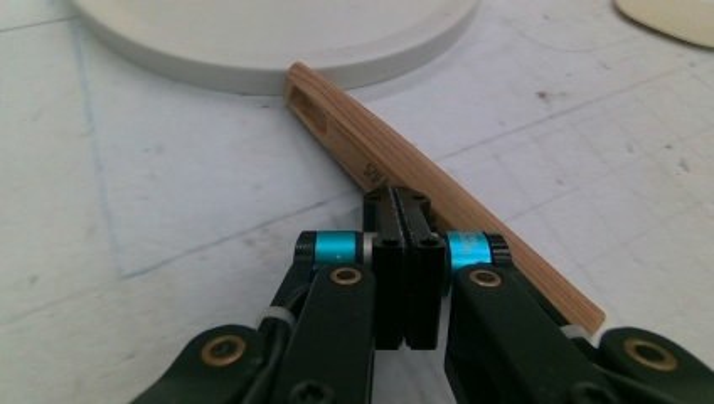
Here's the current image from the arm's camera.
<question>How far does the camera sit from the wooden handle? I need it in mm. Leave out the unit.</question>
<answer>117</answer>
